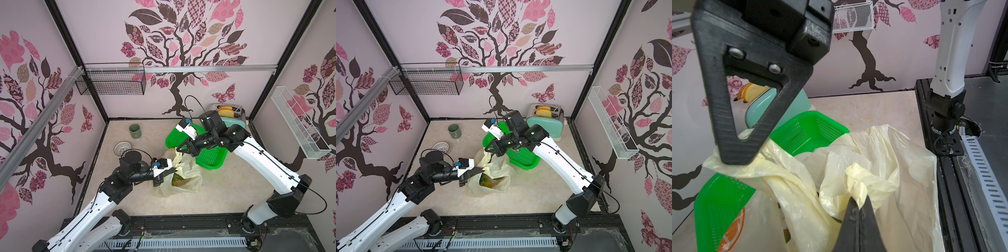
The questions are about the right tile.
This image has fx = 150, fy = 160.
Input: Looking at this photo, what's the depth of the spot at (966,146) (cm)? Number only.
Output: 39.2
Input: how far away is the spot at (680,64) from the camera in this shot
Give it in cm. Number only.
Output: 53.6
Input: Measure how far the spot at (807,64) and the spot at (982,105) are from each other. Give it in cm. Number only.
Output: 63.8
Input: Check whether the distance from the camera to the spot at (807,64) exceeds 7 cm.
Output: Yes
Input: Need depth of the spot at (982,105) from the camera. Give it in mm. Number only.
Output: 470
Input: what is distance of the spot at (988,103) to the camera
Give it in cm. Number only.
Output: 47.1
